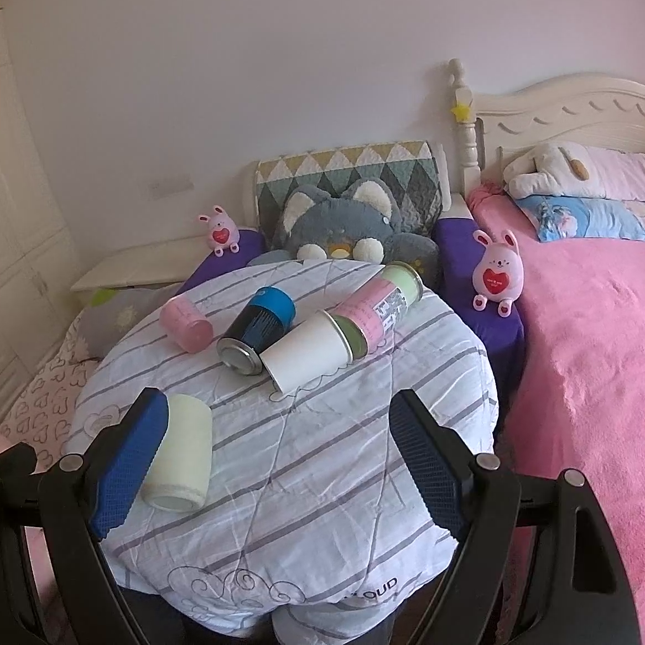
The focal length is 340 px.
With left and right reversed by mistake, which of the white paper cup at (315, 349) or the small pink cup at (183, 321) would be picked as 'the one on the right'? the small pink cup
To keep the small pink cup at (183, 321) from colliding with the white paper cup at (315, 349), which sideways direction in the image should it not be moved, left or right? right
